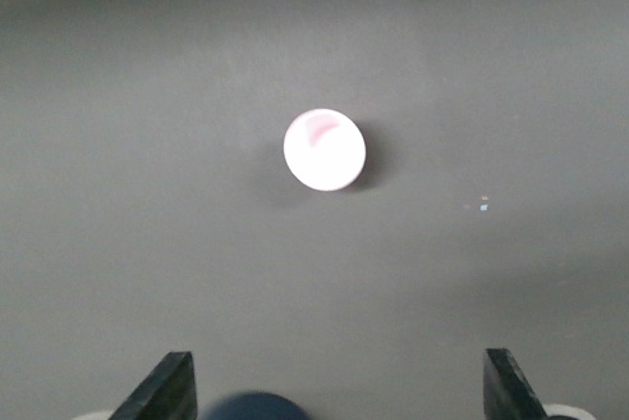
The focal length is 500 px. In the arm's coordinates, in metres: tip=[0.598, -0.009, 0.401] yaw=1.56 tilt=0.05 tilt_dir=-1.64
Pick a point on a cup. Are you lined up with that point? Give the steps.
Cup: at (326, 150)
Going straight down, the gripper lands at: (380, 219)
Error right in the image ≈ -0.058 m
Error up in the image ≈ 0.079 m
Image right, in the arm's axes = (cos(yaw), sin(yaw)) = (cos(1.56), sin(1.56)) = (0.011, 1.000)
Image up, in the arm's axes = (-sin(yaw), cos(yaw)) = (-1.000, 0.011)
Move = error right × image right + error up × image up = -0.058 × (0.011, 1.000) + 0.079 × (-1.000, 0.011) = (-0.080, -0.057) m
Goal = tip + move = (0.598, -0.009) + (-0.080, -0.057) = (0.518, -0.066) m
Distance to move = √((-0.080)² + (-0.057)²) = 0.098 m
Lined up (within 0.02 m)? 0.098 ≥ 0.02, so no
